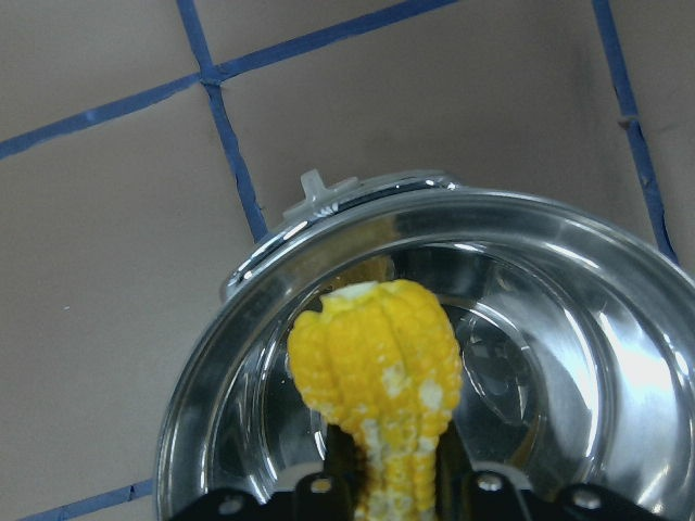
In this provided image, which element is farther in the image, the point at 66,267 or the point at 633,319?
the point at 66,267

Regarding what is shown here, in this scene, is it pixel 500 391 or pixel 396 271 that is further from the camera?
pixel 500 391

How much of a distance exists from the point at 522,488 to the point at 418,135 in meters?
0.235

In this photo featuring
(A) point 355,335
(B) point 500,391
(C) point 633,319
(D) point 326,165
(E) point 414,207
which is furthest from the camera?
(D) point 326,165

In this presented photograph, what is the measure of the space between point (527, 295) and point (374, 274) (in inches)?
3.86

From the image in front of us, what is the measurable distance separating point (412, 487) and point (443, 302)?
15.6 cm

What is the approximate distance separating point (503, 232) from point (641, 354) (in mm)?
93

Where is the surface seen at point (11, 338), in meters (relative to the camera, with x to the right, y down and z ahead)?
(-0.220, 0.049, 0.326)

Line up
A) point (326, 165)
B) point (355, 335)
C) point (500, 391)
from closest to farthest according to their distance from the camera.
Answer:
1. point (355, 335)
2. point (500, 391)
3. point (326, 165)

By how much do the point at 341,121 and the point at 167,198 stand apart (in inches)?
4.69

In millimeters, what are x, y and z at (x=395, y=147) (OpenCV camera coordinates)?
(28, -72, 312)

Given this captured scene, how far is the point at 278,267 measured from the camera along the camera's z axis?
0.617ft

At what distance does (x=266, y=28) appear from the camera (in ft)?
1.006

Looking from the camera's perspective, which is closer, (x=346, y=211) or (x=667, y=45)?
(x=346, y=211)

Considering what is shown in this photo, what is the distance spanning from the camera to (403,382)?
0.447ft

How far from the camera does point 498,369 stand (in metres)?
0.291

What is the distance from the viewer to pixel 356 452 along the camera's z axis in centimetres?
13.8

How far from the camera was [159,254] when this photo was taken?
12.60 inches

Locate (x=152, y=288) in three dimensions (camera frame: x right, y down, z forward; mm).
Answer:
(-127, 16, 322)

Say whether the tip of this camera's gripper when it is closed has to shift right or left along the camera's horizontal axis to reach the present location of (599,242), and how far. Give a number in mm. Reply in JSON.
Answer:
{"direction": "right", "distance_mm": 81}

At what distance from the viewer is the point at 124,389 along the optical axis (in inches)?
12.95

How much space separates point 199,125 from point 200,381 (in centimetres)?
18.1

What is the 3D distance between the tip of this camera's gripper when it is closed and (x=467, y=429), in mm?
152

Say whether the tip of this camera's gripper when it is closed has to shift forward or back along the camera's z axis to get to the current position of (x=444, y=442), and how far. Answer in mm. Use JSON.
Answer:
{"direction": "back", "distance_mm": 24}

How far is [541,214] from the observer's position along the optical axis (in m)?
0.186

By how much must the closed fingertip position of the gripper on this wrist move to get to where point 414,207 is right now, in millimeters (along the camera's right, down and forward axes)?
(11, -78, 27)

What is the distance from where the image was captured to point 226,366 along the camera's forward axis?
198 millimetres
